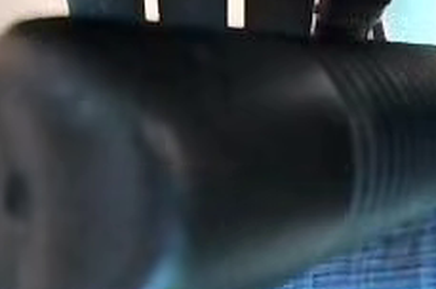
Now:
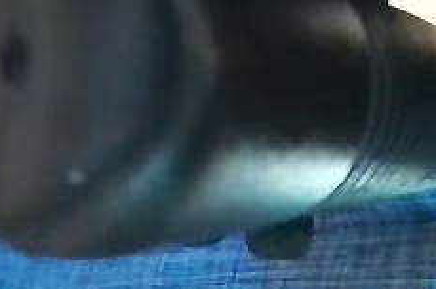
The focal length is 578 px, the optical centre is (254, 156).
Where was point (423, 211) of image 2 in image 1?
out of view
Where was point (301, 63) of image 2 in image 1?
on the gripper
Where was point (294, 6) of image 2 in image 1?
on the gripper
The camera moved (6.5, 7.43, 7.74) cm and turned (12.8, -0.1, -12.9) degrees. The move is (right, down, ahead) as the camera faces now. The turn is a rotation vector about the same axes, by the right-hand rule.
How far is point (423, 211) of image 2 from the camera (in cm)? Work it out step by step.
In image 1: out of view, so can't triangulate
Estimated depth ≈ 12.9 cm
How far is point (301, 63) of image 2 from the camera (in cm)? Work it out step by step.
In image 1: it moves with the camera, so can't triangulate
Estimated depth ≈ 6.0 cm
